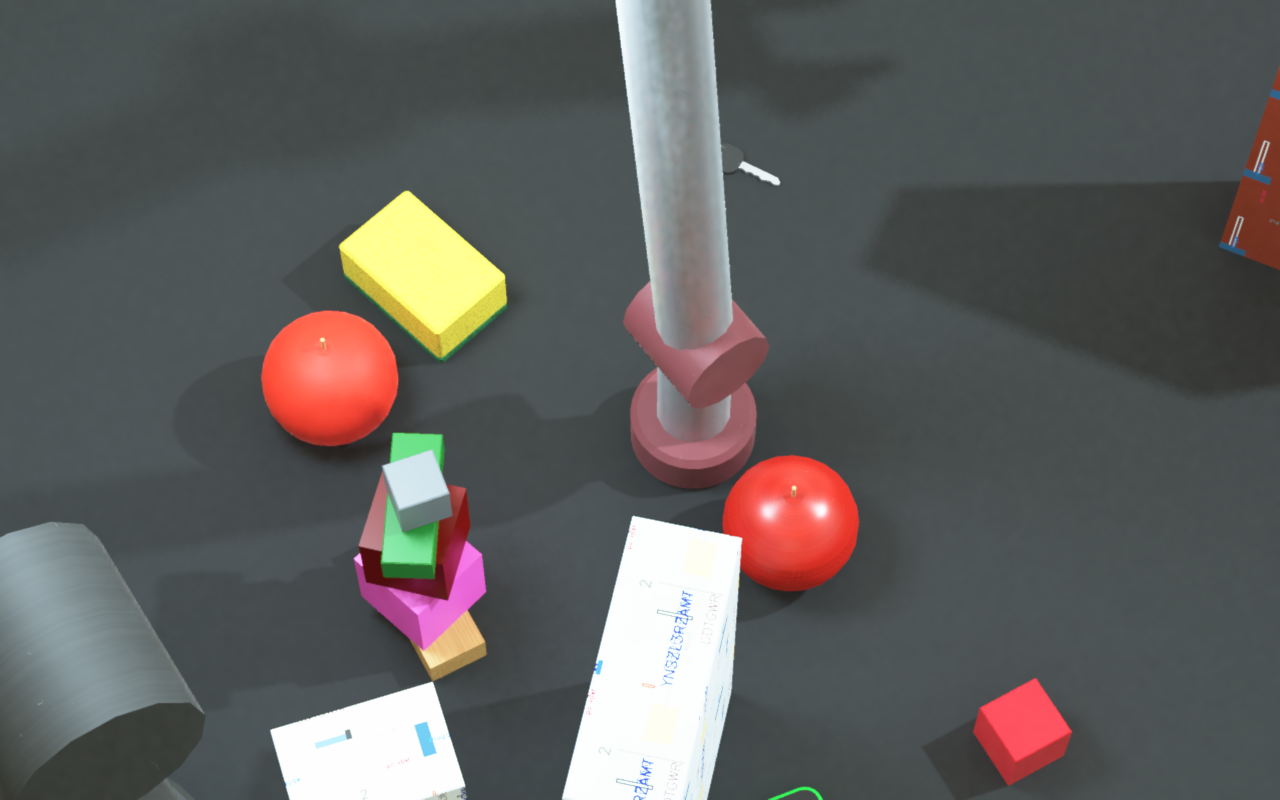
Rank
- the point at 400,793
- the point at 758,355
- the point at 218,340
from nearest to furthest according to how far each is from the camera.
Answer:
the point at 400,793
the point at 758,355
the point at 218,340

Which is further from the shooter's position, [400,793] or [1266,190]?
[1266,190]

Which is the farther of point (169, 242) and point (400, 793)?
point (169, 242)

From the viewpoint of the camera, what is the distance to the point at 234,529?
1794mm

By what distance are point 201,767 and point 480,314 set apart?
1.102 ft

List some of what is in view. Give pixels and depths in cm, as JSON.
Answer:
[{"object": "key", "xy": [737, 163], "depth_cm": 191.5}, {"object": "sponge", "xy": [423, 276], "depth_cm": 183.2}]

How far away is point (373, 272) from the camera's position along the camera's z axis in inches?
72.18

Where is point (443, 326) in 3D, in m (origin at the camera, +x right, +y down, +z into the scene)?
(-0.122, -0.046, 1.816)

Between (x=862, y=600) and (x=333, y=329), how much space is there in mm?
361

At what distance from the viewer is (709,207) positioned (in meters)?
1.54

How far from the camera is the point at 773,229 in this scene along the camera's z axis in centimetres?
189.5

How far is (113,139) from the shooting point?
1929 mm

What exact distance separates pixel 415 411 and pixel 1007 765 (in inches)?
16.98

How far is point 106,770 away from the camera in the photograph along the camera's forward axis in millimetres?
1412

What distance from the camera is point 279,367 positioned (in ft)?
5.81

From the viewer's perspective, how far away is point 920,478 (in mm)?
1810

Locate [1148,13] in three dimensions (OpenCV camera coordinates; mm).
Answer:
(344, -262, 1975)

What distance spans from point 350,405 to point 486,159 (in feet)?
0.78
